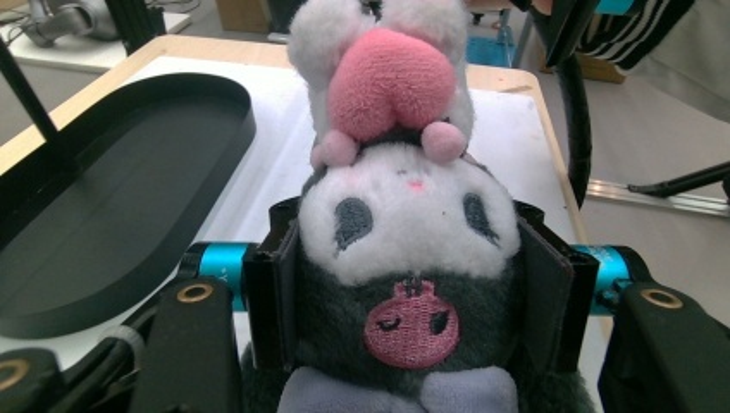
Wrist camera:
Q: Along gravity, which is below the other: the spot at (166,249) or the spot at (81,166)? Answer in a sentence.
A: The one that's lower is the spot at (81,166).
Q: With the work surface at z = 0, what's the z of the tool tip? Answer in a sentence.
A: The fingertips are 14.6 cm off the work surface.
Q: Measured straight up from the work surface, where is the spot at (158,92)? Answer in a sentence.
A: Relative to the work surface, the height of the spot at (158,92) is 1.6 cm.
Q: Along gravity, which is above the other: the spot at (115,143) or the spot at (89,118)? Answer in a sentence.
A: The one that's higher is the spot at (89,118).
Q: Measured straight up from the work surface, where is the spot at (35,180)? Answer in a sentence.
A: The spot at (35,180) is 1.5 cm above the work surface.
